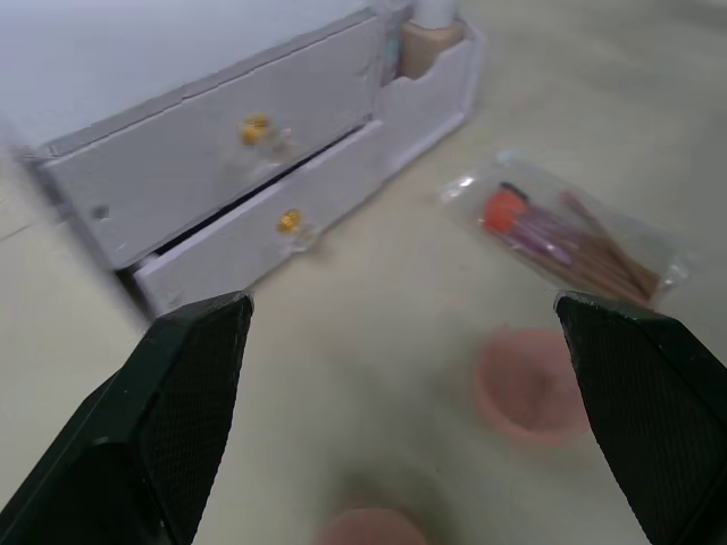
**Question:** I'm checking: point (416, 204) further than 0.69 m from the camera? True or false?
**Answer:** False

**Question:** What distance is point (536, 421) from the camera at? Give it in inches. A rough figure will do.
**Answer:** 7 in

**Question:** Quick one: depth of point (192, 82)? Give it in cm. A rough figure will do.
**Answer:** 16 cm

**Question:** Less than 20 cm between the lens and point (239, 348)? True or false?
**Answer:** True

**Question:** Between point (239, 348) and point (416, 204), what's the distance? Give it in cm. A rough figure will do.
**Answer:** 22 cm

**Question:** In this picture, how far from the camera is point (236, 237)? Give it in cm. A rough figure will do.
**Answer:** 21 cm

